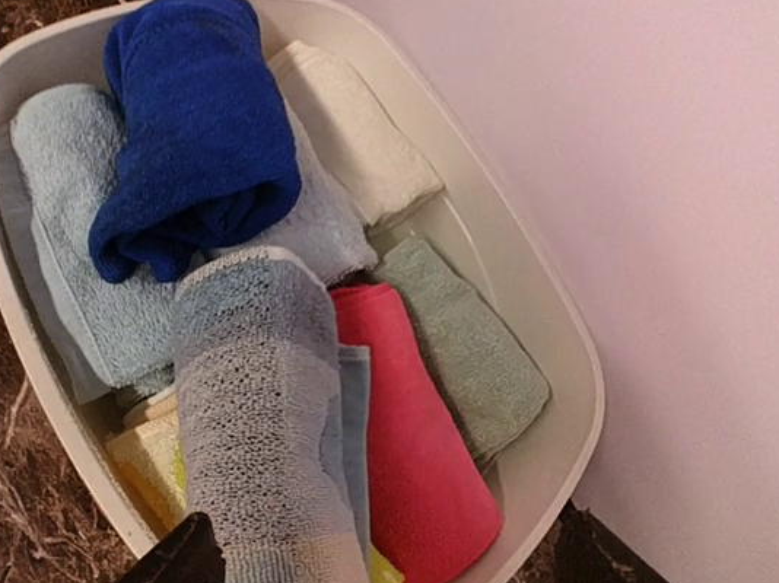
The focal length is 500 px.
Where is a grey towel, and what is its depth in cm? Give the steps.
Pixel: (493, 389)
Opposite edges: (412, 238), (517, 434)
Size in the image = sqrt((517 - 412)^2 + (434 - 238)^2) = 222 px
Real size ≈ 13.0 cm
Depth = focal length * real size / size in the image = 500 * 13.0 / 222 = 29.3 cm
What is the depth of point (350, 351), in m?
0.214
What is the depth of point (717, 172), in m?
0.215
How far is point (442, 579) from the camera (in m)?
0.213
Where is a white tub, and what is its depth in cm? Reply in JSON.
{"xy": [470, 223], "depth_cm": 32.0}
